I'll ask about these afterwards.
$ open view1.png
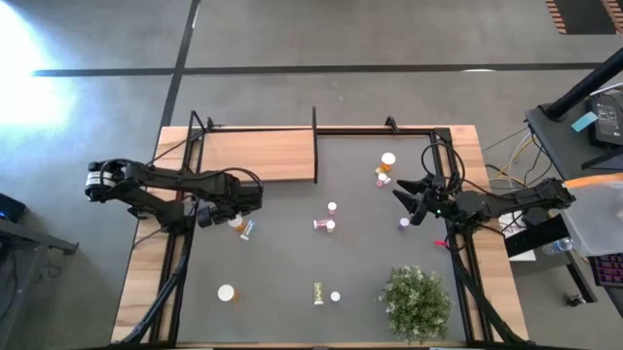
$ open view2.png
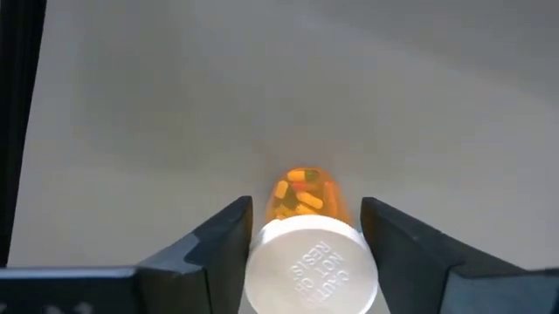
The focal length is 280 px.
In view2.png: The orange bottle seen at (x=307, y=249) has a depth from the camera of 8.8 centimeters.
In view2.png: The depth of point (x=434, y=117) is 14.0 centimeters.
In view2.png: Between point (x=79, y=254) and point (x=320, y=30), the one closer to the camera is point (x=320, y=30).
